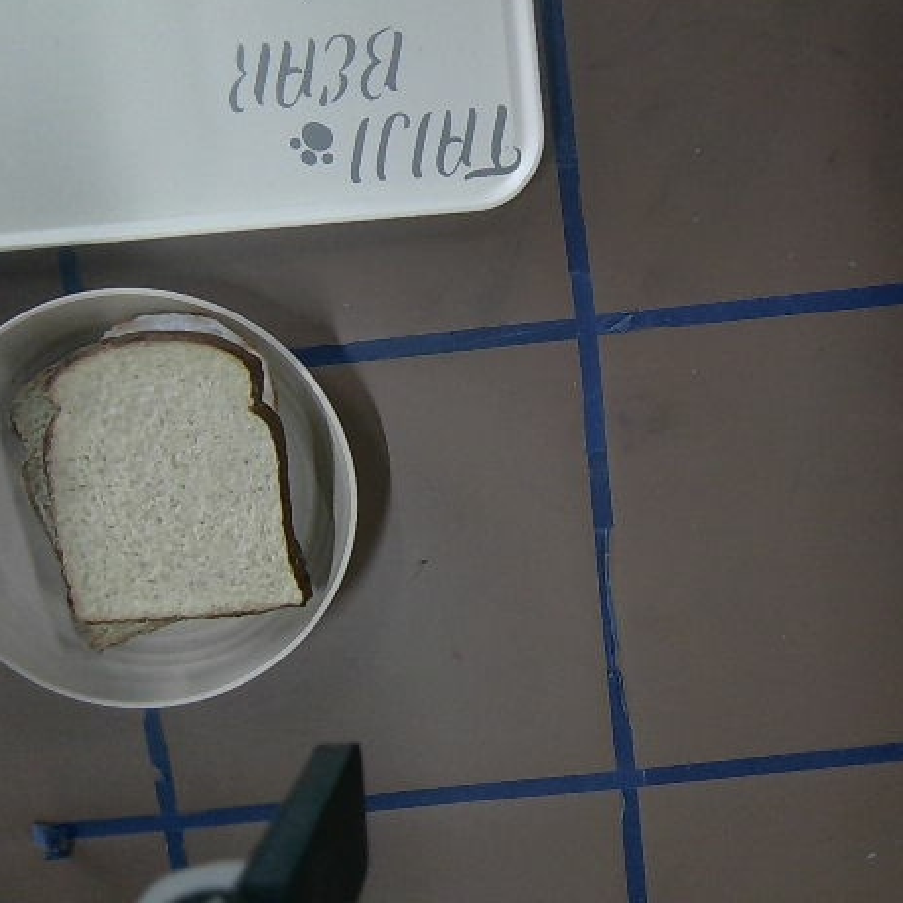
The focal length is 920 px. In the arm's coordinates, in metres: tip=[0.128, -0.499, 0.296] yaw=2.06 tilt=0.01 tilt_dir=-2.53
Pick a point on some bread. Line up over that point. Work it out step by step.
Bread: at (154, 478)
Going straight down, the gripper lands at: (594, 486)
Gap right in the image ≈ -0.205 m
Gap up in the image ≈ 0.014 m
Image right, in the arm's axes = (cos(yaw), sin(yaw)) = (cos(2.06), sin(2.06)) = (-0.470, 0.883)
Image up, in the arm's axes = (-sin(yaw), cos(yaw)) = (-0.883, -0.470)
Move = gap right × image right + gap up × image up = -0.205 × (-0.470, 0.883) + 0.014 × (-0.883, -0.470) = (0.084, -0.188) m
Goal = tip + move = (0.128, -0.499) + (0.084, -0.188) = (0.212, -0.687) m
Length of the move = √(0.084² + (-0.188)²) = 0.206 m
Lined up before the move (within 0.02 m)? 0.206 ≥ 0.02, so no
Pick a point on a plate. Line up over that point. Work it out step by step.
Plate: at (14, 608)
Going straight down, the gripper lands at: (594, 486)
Gap right in the image ≈ -0.290 m
Gap up in the image ≈ -0.053 m
Image right, in the arm's axes = (cos(yaw), sin(yaw)) = (cos(2.06), sin(2.06)) = (-0.470, 0.883)
Image up, in the arm's axes = (-sin(yaw), cos(yaw)) = (-0.883, -0.470)
Move = gap right × image right + gap up × image up = -0.290 × (-0.470, 0.883) + (-0.053) × (-0.883, -0.470) = (0.183, -0.231) m
Goal = tip + move = (0.128, -0.499) + (0.183, -0.231) = (0.311, -0.730) m
Length of the move = √(0.183² + (-0.231)²) = 0.295 m
Lined up before the move (within 0.02 m)? 0.295 ≥ 0.02, so no
